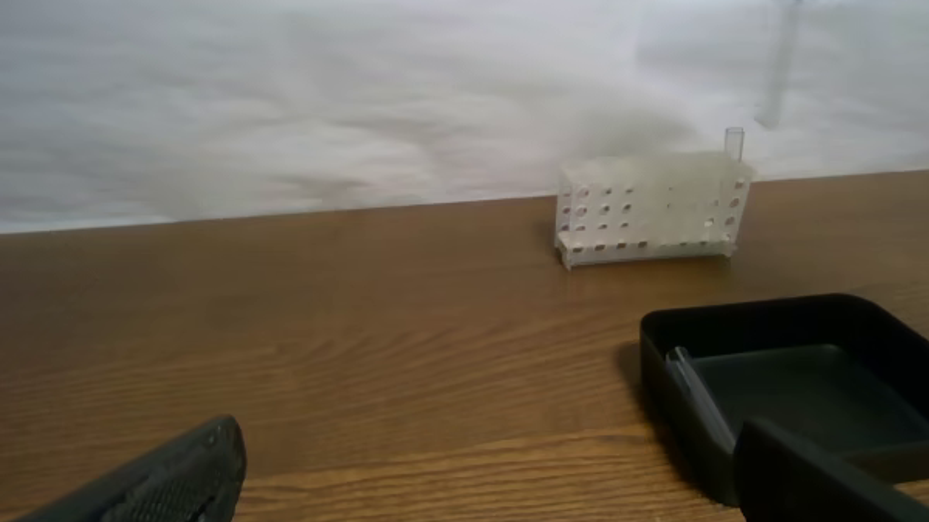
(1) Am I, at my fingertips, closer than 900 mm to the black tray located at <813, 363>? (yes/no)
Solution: Yes.
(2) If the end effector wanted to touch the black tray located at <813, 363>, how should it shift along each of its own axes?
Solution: Right by 238 mm, then down by 156 mm, then forward by 235 mm.
